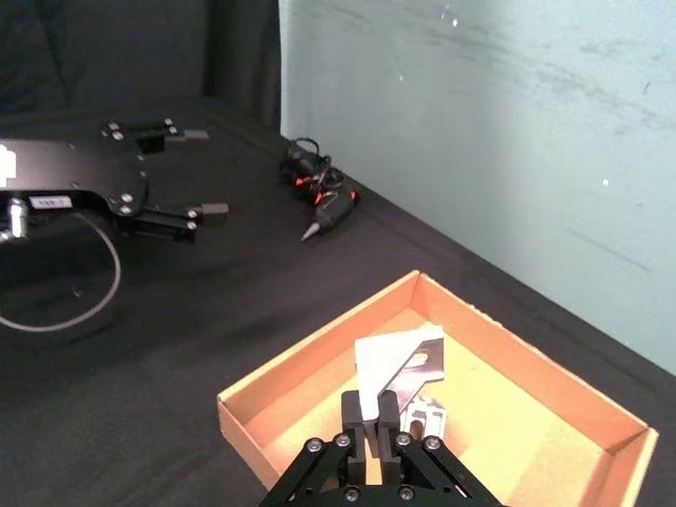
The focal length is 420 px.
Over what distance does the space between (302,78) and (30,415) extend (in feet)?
2.99

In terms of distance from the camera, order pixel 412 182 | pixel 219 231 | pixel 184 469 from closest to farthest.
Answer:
pixel 184 469 < pixel 219 231 < pixel 412 182

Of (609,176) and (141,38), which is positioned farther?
(141,38)

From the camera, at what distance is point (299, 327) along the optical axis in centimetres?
35.0

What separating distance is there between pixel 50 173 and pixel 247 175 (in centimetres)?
28.9

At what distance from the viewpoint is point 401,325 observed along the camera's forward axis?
0.37 m

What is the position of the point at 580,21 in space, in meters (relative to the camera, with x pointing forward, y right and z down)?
(0.551, 0.325, -0.311)

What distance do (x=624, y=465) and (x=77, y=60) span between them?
86.5 cm

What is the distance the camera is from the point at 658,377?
36.2cm

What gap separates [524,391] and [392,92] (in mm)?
648

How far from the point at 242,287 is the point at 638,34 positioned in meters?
0.57

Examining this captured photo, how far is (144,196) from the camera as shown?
280 mm

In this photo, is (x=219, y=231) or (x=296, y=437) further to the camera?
(x=219, y=231)

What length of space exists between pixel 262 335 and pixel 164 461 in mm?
115

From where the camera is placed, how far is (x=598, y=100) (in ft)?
1.85

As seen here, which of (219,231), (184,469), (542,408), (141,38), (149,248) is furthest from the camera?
(141,38)

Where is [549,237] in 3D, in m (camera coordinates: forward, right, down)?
(0.679, 0.349, -0.028)

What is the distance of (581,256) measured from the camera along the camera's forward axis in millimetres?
652

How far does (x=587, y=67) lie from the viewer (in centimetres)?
56.1

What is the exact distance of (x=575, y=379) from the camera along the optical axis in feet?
0.98

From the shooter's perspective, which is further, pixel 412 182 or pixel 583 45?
pixel 412 182

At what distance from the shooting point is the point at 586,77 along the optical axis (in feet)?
1.86

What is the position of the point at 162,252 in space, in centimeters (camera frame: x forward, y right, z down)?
(39.6, -16.7, -0.1)
